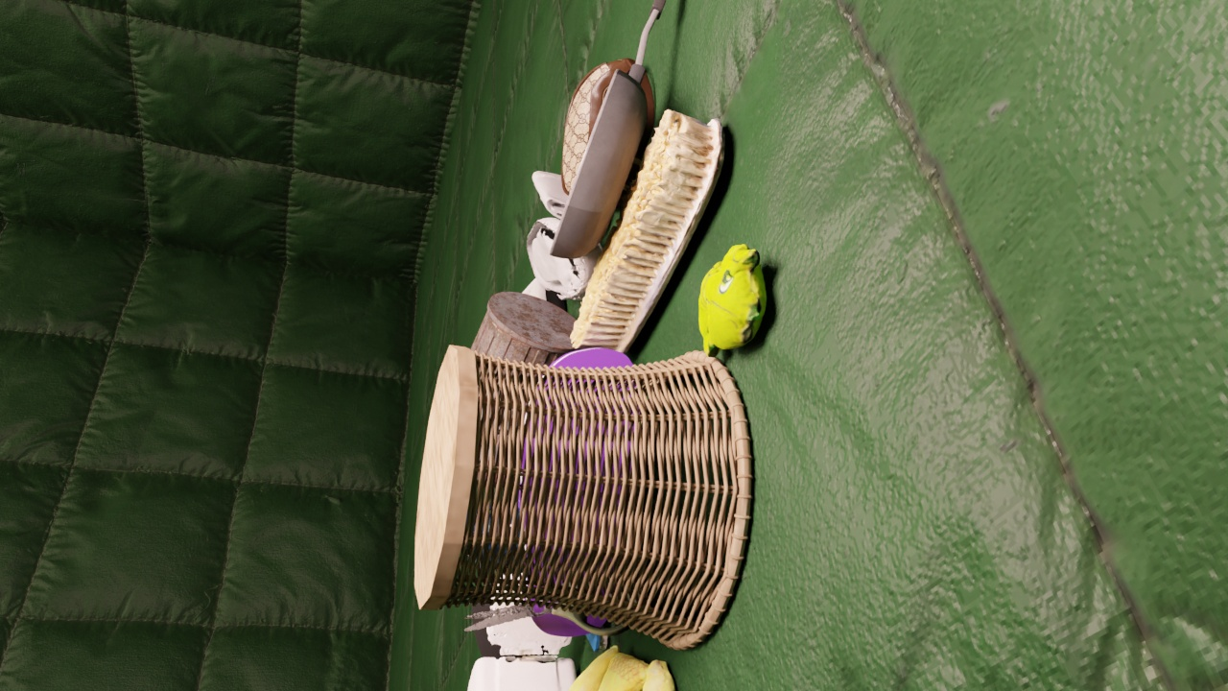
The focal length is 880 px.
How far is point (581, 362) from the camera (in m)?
0.803
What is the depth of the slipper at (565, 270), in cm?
99.4
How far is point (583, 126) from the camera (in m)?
0.917
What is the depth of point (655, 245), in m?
0.755
